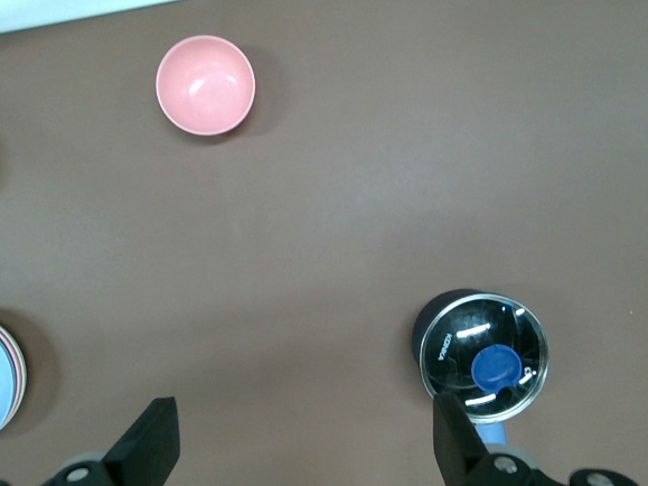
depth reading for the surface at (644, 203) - 64 cm
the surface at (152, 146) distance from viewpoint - 66 cm
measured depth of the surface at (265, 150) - 65 cm
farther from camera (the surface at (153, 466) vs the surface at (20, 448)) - the surface at (20, 448)
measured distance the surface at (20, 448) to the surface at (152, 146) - 51 cm
